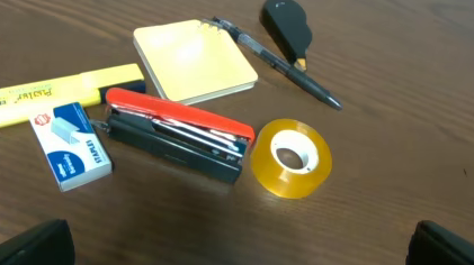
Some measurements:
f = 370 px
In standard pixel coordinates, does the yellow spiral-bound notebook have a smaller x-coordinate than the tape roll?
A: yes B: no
A
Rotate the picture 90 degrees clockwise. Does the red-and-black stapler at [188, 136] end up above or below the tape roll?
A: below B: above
B
